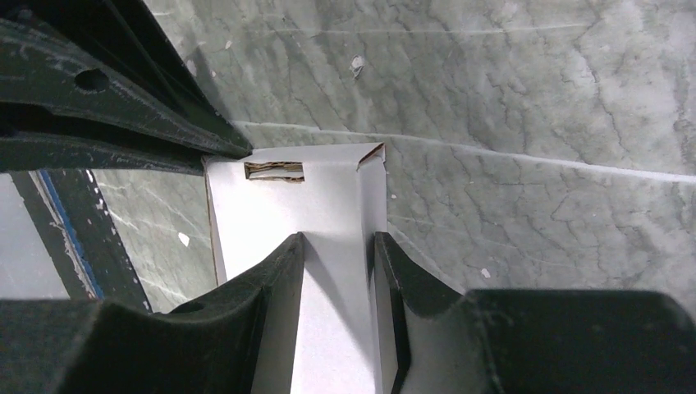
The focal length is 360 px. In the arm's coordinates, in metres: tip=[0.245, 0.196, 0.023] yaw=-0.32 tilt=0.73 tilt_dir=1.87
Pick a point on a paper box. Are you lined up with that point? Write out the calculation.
Paper box: at (308, 189)
Spot straight below the gripper: (340, 239)
Error right in the picture ≈ -0.008 m
Error up in the picture ≈ 0.024 m
Picture right, in the arm's axes = (cos(yaw), sin(yaw)) = (cos(-0.32), sin(-0.32)) = (0.949, -0.315)
Picture up, in the arm's axes = (-sin(yaw), cos(yaw)) = (0.315, 0.949)
Move = error right × picture right + error up × picture up = -0.008 × (0.949, -0.315) + 0.024 × (0.315, 0.949) = (0.000, 0.025) m
New position = tip + move = (0.245, 0.196) + (0.000, 0.025) = (0.245, 0.221) m
Length of the move = √(0.000² + 0.025²) = 0.025 m
Lined up (within 0.02 m)? 0.025 ≥ 0.02, so no
